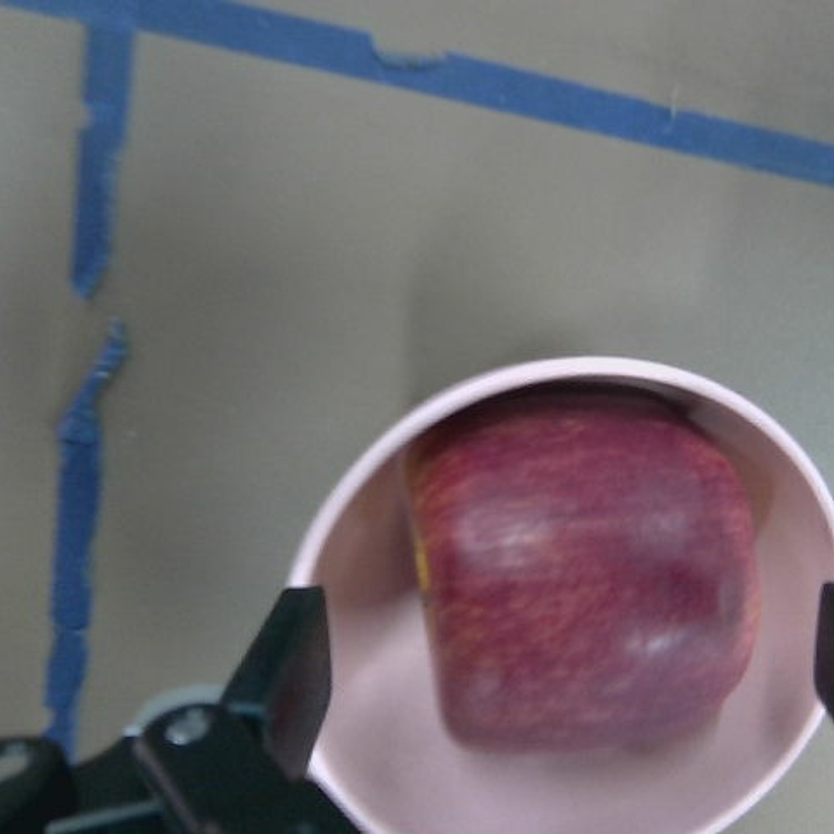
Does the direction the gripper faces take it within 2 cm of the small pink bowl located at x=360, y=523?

no

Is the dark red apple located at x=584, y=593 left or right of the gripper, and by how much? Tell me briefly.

About 0.3 cm right.

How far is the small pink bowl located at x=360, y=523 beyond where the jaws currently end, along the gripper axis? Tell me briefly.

Close to 1.6 cm.

